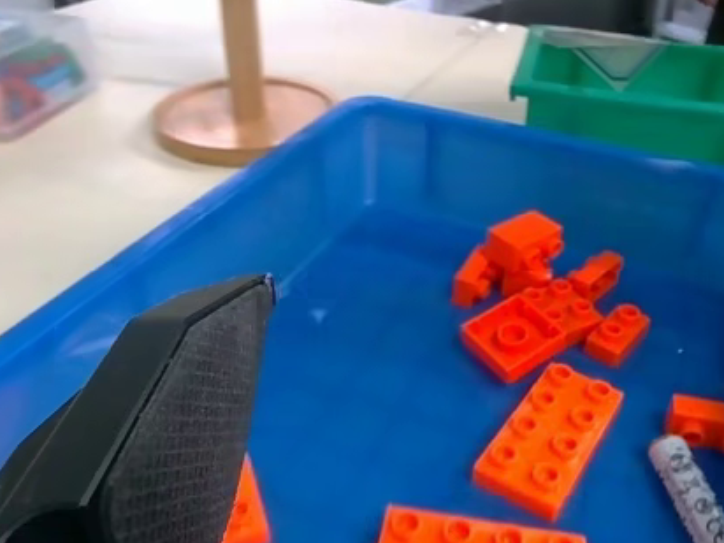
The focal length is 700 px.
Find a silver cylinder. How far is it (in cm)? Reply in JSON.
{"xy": [696, 503], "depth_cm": 21.7}
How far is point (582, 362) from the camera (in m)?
0.284
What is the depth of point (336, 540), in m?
0.213
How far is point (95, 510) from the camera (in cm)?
5.6
